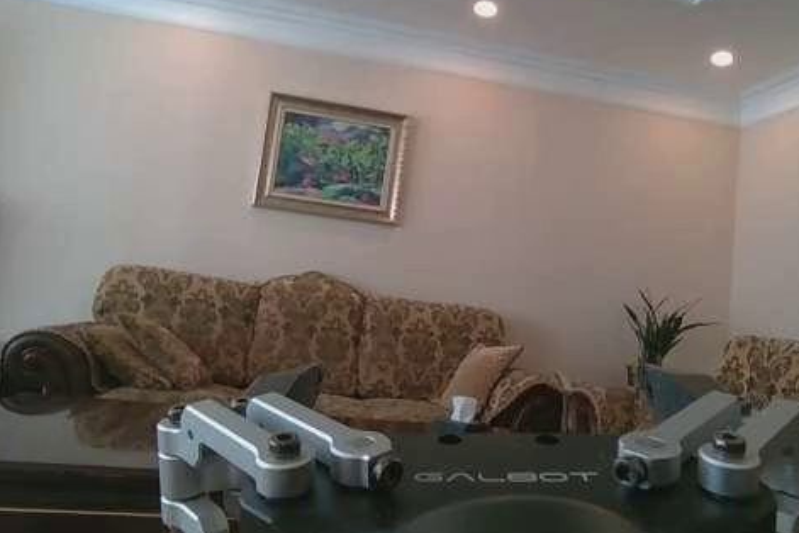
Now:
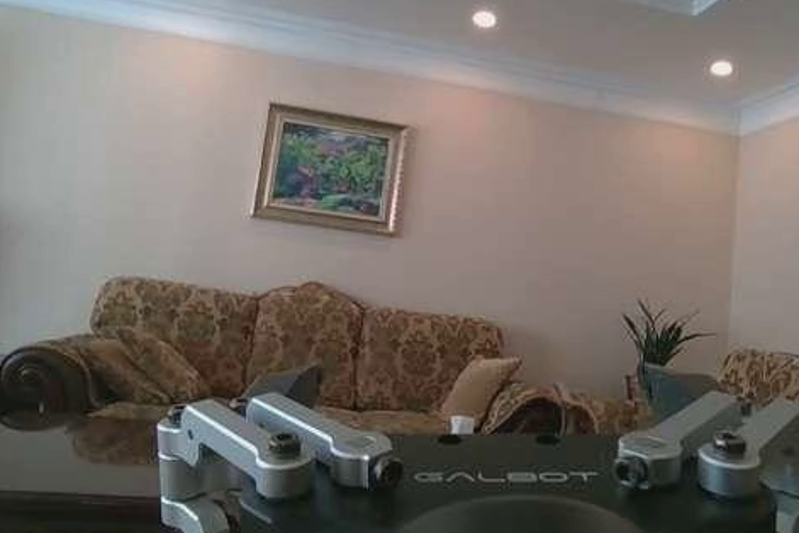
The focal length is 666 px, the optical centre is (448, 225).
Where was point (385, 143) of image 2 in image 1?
[386, 133]
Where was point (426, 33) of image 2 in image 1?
[427, 23]
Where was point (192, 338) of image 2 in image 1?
[194, 325]
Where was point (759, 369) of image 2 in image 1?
[759, 354]
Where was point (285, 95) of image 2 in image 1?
[287, 85]
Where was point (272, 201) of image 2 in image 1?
[273, 190]
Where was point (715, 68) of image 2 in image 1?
[715, 58]
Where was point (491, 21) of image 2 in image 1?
[492, 10]
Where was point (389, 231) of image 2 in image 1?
[390, 221]
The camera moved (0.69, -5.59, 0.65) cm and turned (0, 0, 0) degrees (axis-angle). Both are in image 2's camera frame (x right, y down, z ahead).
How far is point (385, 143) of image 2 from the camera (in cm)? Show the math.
Same point in image 1: (386, 133)
Lens distortion: small
Without the rotation = (386, 133) rotated by (0, 0, 0) degrees = (386, 133)
Disparity in y = 133 - 143 = -10 px
Pixels from centre = 133 - 225 = -92 px
Depth = (focal length * move down - pixels from centre * move ahead) / disparity = (666 * (-5.59) - (-92) * 0.65) / (-10) = (-3722.94 - (-59.8)) / (-10) = -3663.14 / (-10) = 366.3 cm
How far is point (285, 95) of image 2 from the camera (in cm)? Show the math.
Same point in image 1: (287, 85)
Lens distortion: small
Without the rotation = (287, 85) rotated by (0, 0, 0) degrees = (287, 85)
Disparity in y = 85 - 95 = -10 px
Pixels from centre = 85 - 225 = -140 px
Depth = (focal length * move down - pixels from centre * move ahead) / disparity = (666 * (-5.59) - (-140) * 0.65) / (-10) = (-3722.94 - (-91)) / (-10) = -3631.94 / (-10) = 363.2 cm
